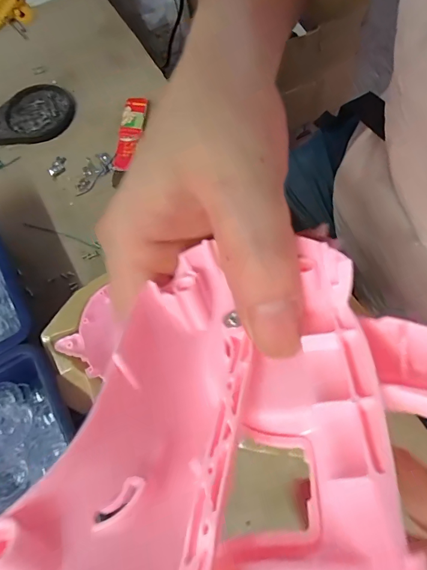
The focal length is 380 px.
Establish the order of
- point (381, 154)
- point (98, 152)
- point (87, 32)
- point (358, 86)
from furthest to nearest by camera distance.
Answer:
point (358, 86) → point (87, 32) → point (98, 152) → point (381, 154)

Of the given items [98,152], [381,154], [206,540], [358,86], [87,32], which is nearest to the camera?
[206,540]

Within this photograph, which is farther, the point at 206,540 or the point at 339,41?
the point at 339,41

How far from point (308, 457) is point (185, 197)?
0.241ft

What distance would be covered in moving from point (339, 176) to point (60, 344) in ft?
0.87

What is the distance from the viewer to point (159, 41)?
29.64 inches

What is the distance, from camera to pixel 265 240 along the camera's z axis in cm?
9.5

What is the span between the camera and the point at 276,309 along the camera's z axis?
98 mm

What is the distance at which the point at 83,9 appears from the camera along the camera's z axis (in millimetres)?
398

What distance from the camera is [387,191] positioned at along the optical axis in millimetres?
300

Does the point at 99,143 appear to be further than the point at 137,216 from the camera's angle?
Yes

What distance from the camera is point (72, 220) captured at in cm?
32.9

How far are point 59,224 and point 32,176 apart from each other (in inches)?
2.45

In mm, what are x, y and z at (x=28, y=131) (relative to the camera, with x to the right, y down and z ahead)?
(-180, -151, 356)

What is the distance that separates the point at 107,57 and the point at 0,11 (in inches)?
5.38

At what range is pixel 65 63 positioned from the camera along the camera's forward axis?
0.38 meters

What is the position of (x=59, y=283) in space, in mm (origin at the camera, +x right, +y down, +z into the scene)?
(-125, -4, 316)

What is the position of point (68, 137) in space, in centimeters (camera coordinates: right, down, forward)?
(-14.1, -14.5, 35.4)

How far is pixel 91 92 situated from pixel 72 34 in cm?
9.0

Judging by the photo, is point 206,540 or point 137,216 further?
point 137,216

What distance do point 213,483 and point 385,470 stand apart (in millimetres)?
33

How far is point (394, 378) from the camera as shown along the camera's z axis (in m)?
0.10

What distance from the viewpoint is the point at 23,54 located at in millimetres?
381
